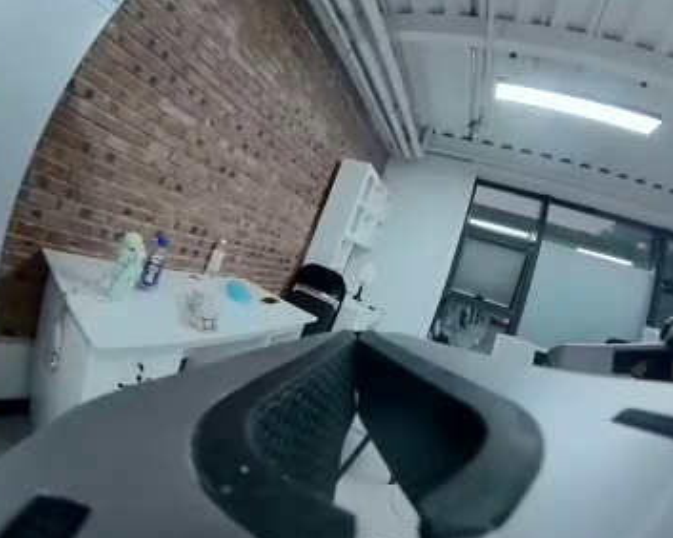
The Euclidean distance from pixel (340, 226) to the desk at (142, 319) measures 5.6 ft.
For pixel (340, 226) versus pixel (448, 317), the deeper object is pixel (448, 317).
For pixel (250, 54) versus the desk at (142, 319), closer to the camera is the desk at (142, 319).
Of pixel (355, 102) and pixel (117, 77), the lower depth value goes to pixel (117, 77).
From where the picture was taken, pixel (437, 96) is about 8.0 ft away.
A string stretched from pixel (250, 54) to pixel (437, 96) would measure 6.8 ft.
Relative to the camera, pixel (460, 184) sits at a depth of 10.5 ft.
